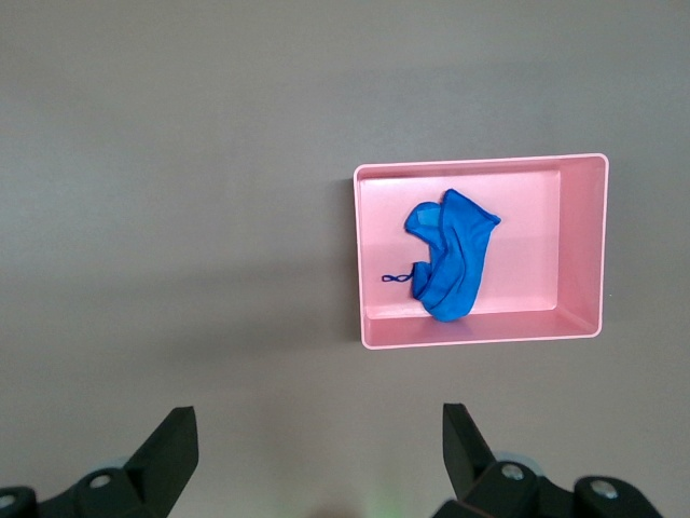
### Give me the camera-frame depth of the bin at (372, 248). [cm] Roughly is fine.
Approximately 63 cm.

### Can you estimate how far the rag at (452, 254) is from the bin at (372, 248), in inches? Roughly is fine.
Approximately 5 in.

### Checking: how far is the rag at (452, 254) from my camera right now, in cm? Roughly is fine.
Approximately 61 cm.

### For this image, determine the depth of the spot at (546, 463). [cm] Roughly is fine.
Approximately 68 cm.

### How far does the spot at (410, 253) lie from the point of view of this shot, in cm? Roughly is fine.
Approximately 63 cm.

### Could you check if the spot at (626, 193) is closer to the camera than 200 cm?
Yes.

